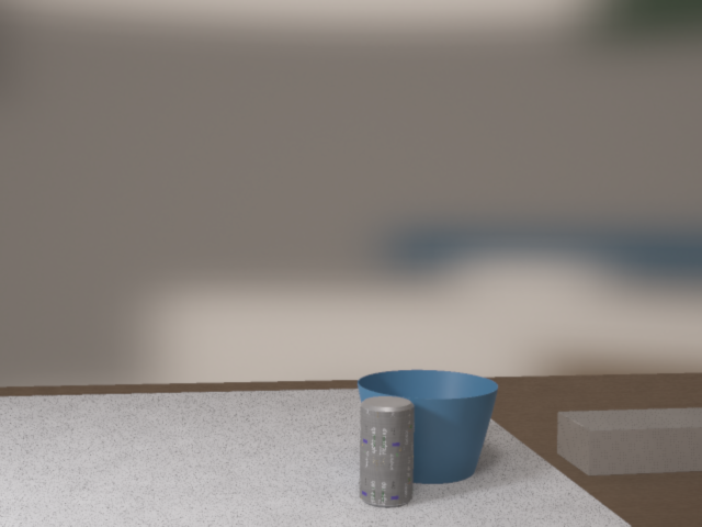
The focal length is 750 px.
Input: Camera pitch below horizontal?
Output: approximately 3°
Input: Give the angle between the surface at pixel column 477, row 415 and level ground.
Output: approximately 77°
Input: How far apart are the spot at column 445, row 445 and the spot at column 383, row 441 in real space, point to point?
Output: approximately 116mm
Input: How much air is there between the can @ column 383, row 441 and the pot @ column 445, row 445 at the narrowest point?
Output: approximately 8mm
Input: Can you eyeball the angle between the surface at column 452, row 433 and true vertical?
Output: approximately 14°
